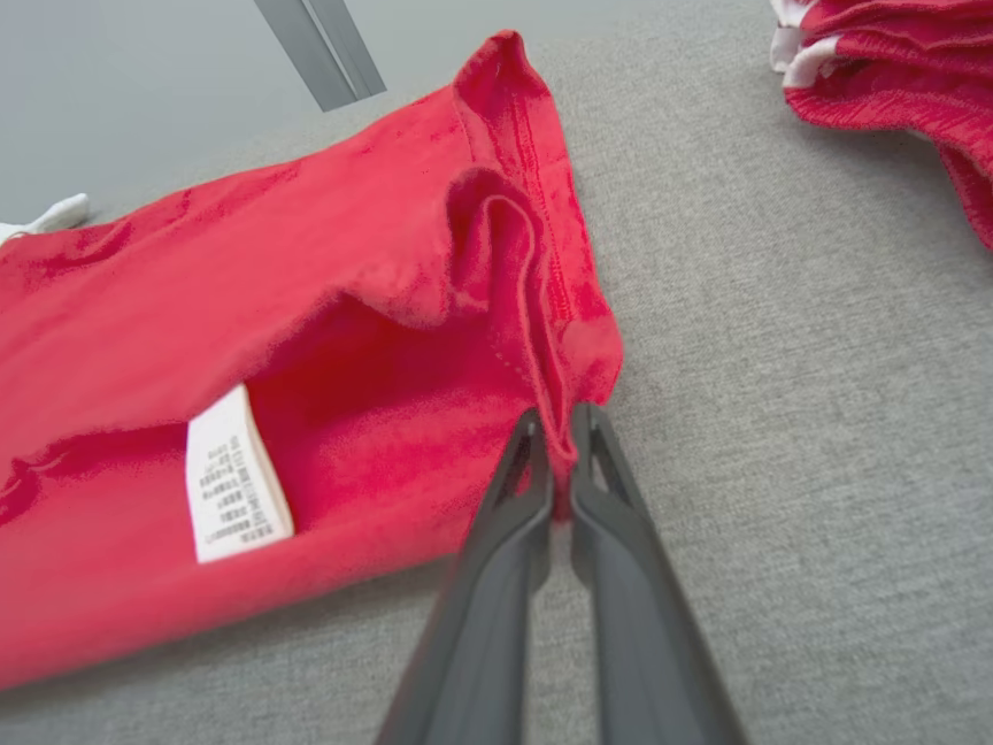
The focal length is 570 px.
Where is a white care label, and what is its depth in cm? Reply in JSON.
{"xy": [236, 497], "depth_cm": 12.0}
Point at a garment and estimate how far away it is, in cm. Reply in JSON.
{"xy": [144, 319], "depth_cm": 21.3}
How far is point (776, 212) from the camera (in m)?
0.171
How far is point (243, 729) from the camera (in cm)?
12.7
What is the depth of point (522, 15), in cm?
55.1
